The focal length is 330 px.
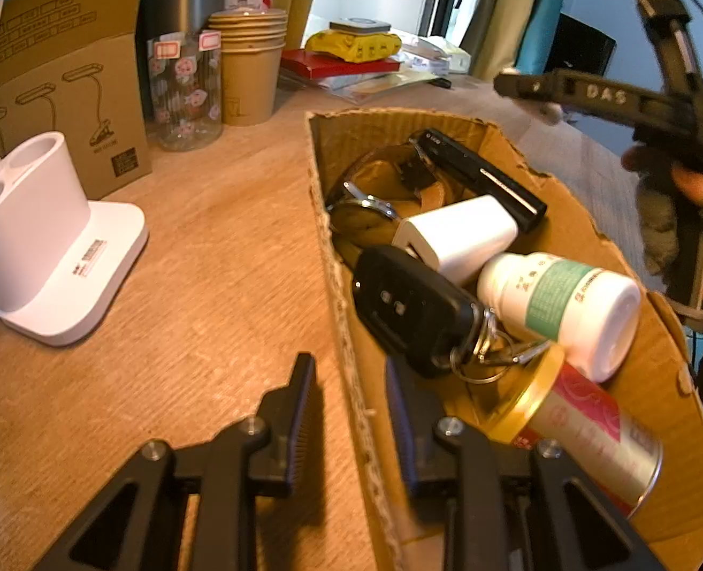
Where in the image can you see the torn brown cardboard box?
(671, 381)

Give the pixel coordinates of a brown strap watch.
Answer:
[392,194]

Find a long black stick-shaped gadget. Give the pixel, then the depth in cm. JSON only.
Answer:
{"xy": [478, 178], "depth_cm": 16.0}

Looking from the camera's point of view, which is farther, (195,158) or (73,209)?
(195,158)

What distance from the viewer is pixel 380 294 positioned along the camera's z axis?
131mm

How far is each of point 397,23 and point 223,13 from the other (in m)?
2.208

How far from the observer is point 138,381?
118 millimetres

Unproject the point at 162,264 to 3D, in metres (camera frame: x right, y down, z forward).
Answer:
(-0.106, -0.012, 0.162)

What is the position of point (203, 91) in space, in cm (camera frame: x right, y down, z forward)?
(-12.0, -15.7, 21.3)

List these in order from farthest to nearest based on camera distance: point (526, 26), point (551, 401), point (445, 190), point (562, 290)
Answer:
point (526, 26)
point (445, 190)
point (562, 290)
point (551, 401)

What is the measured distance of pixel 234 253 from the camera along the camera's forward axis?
175 millimetres

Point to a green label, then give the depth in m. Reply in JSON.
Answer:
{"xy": [561, 301], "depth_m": 0.103}

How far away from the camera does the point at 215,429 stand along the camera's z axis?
11.4cm

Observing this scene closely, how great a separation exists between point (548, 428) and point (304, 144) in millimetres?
274

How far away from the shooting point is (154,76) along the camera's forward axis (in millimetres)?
187

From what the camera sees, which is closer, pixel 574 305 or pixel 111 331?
pixel 574 305

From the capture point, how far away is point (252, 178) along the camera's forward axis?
22.6 centimetres

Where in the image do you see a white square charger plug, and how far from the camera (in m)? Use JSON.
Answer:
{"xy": [457, 240], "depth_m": 0.132}

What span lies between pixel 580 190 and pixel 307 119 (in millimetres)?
339

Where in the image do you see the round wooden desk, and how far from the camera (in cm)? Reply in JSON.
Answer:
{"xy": [221, 258], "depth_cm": 17.1}

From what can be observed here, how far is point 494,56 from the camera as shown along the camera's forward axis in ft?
2.892

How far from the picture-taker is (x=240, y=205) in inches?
7.99

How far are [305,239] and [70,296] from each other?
13.9 cm
